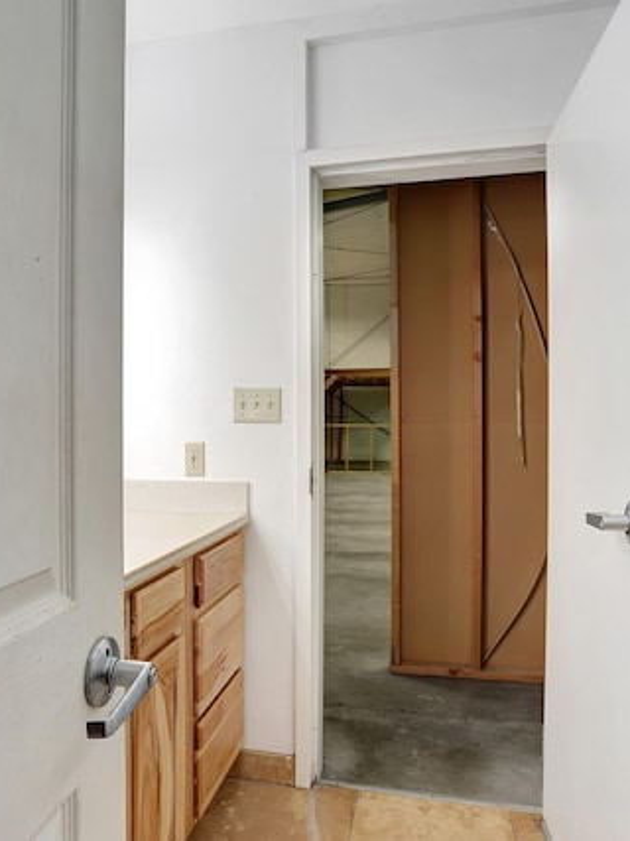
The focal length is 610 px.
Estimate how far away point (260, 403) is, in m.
1.942
